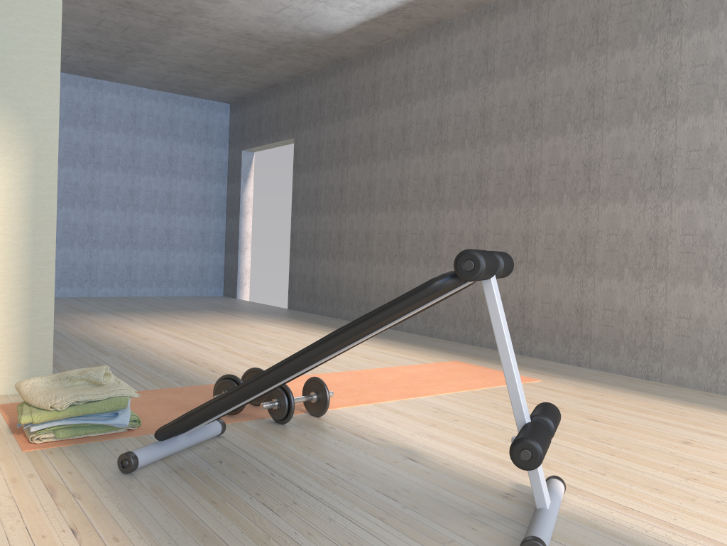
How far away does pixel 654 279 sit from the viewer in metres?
3.93

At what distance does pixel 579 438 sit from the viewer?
2.60m

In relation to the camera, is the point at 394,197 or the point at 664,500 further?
the point at 394,197

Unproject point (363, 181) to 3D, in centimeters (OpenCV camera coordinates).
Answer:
(0, -93, 641)

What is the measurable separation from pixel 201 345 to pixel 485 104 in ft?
9.57

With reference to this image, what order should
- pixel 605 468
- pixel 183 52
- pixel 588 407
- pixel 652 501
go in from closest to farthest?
pixel 652 501, pixel 605 468, pixel 588 407, pixel 183 52

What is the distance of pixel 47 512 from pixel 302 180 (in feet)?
19.6

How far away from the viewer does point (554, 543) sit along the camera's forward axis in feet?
5.33

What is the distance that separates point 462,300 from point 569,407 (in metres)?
2.19

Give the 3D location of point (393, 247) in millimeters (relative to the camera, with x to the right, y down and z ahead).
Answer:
(288, -241, 6011)

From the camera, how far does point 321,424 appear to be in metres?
2.64

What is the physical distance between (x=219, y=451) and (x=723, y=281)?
2970mm

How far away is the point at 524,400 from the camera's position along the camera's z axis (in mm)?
1739

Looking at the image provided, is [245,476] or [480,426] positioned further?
[480,426]

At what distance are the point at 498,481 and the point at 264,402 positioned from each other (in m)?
1.19

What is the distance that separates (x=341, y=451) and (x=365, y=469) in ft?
0.68

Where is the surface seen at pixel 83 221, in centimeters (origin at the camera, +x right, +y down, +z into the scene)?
(-355, -65, 797)

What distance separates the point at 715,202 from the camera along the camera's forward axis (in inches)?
143

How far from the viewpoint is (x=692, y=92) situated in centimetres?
376

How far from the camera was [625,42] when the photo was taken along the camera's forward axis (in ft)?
13.5

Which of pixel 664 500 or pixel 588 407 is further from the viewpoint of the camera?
pixel 588 407

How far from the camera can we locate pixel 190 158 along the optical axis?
28.7 feet

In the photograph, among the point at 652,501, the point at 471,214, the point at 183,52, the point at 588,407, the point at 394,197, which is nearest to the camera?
the point at 652,501
